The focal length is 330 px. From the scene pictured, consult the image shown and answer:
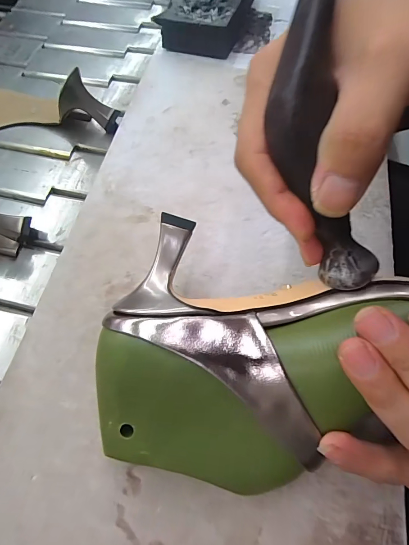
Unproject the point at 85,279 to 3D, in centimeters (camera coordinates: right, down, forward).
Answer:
(-8.9, 0.4, 24.3)

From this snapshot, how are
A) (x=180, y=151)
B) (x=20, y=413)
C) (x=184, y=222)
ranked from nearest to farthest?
(x=184, y=222), (x=20, y=413), (x=180, y=151)

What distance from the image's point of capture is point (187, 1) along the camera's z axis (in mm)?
336

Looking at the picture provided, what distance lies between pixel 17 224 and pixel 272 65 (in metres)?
0.262

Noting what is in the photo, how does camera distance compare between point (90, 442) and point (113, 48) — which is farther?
point (113, 48)

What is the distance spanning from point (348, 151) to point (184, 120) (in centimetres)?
22.6

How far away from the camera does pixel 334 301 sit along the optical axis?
6.98 inches

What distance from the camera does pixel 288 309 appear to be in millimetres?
182

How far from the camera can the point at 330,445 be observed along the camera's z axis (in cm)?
15.5

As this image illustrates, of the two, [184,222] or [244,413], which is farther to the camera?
[184,222]

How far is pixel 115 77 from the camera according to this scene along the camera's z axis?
1.372 feet

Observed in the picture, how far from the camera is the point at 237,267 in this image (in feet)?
0.819

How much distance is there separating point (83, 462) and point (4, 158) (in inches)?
13.01

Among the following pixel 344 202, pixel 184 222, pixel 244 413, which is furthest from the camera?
pixel 184 222

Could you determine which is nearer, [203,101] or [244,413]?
[244,413]

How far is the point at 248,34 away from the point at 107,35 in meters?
0.239

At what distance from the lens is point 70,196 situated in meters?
0.340

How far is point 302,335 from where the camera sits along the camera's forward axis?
0.175 metres

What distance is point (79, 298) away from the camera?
237 millimetres

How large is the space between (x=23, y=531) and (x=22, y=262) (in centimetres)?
20.9

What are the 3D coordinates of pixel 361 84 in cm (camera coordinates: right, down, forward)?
(5.9, -7.2, 12.1)

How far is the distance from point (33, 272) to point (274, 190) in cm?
24.7

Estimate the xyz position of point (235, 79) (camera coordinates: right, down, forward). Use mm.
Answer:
(32, -204, 330)
